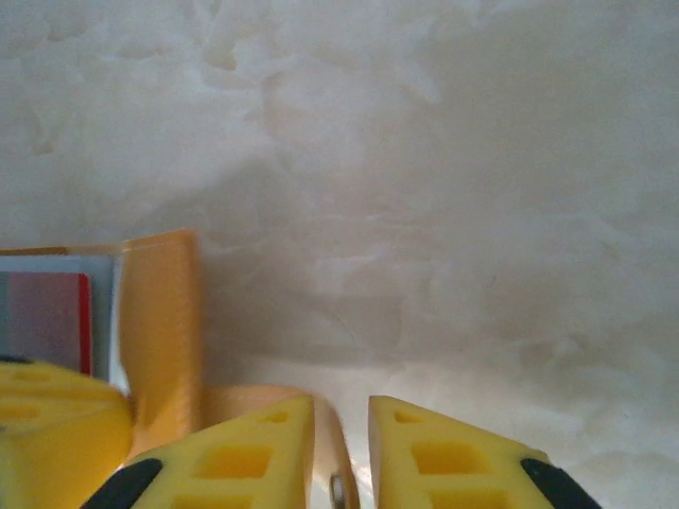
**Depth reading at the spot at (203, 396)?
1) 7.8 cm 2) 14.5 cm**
2) 14.5 cm

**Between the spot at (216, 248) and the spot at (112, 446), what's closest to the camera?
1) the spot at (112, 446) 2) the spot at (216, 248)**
1) the spot at (112, 446)

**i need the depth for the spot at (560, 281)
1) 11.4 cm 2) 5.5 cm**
1) 11.4 cm

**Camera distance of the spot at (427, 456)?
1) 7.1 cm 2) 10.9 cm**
1) 7.1 cm

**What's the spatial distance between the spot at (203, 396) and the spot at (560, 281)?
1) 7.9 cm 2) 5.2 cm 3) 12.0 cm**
3) 12.0 cm

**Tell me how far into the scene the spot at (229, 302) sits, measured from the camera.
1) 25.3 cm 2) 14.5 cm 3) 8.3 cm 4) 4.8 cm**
2) 14.5 cm

